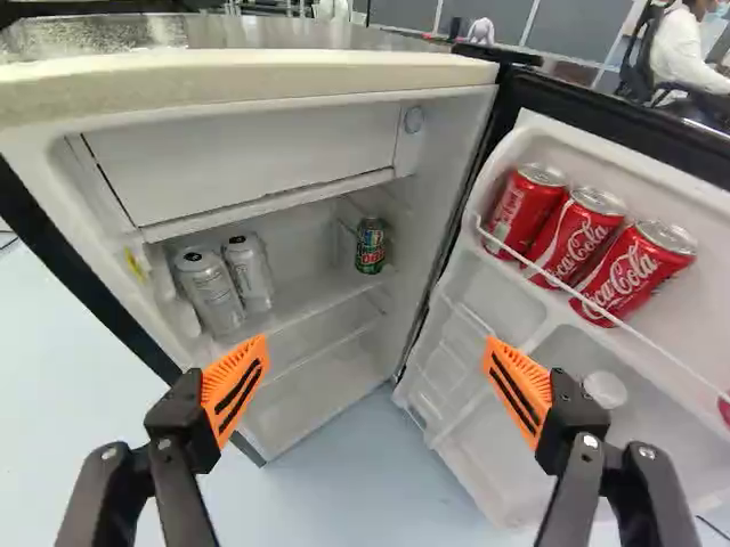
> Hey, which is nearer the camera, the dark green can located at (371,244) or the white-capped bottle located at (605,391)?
white-capped bottle
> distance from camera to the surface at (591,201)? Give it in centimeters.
25.7
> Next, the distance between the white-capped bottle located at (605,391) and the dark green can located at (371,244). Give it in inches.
16.3
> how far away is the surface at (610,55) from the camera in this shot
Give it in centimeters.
258.5
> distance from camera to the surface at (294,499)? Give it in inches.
24.2
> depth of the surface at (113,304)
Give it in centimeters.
22.1
